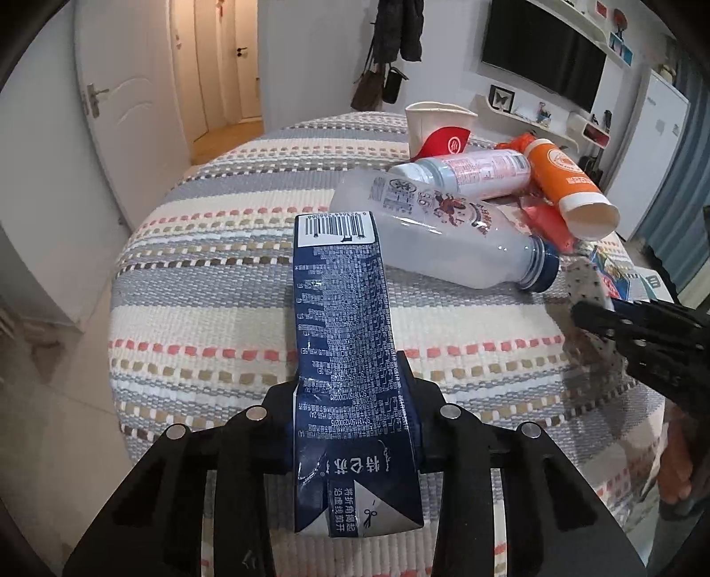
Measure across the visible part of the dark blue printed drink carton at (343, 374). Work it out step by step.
Actual span ≈ 3.5 cm
Edge pixels: (298, 375), (400, 373)
Span in pixels = √((400 - 298)² + (375 - 373)²) = 102 px
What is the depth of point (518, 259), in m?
0.161
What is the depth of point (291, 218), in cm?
22.2
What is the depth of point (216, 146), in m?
2.093
